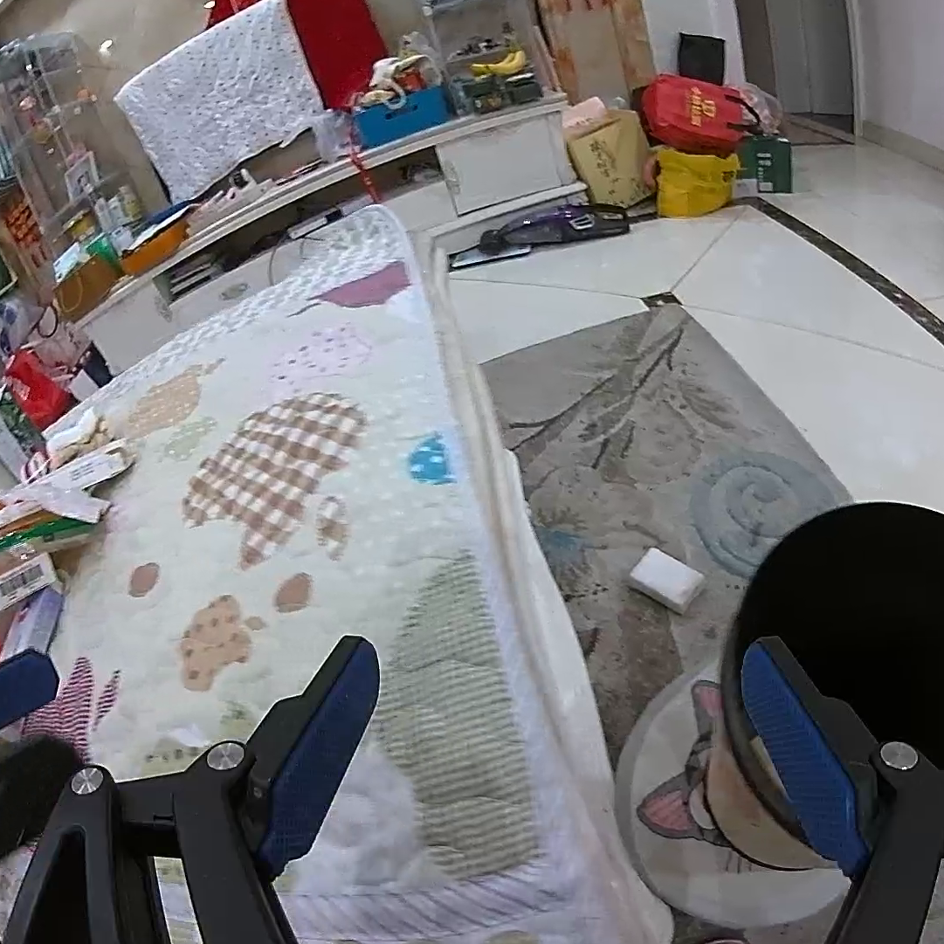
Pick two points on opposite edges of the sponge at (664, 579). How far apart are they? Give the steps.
Physical span ≈ 9.1 cm
Edge pixels: (637, 564), (694, 596)
Span in pixels = √((694 - 637)² + (596 - 564)²) = 65 px
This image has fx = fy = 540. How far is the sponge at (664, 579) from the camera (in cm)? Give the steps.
Depth = focal length × physical span / span in pixels = 540 × 9.1 / 65 = 75.6 cm
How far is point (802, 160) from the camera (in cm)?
197.9
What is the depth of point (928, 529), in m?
0.267
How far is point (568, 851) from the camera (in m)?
0.131
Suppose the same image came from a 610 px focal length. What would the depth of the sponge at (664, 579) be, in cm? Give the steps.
Depth = focal length × physical span / span in pixels = 610 × 9.1 / 65 = 85.4 cm
